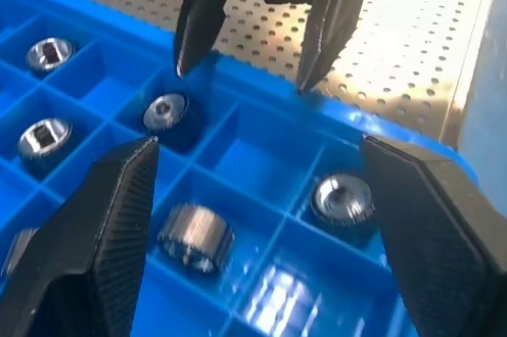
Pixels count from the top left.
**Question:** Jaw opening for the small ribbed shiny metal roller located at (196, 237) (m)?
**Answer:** 0.033 meters.

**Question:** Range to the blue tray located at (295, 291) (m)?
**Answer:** 0.197 meters.

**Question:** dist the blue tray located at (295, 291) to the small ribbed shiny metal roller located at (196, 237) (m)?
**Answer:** 0.057 meters.

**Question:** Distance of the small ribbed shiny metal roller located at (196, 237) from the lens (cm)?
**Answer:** 18.9 centimeters.

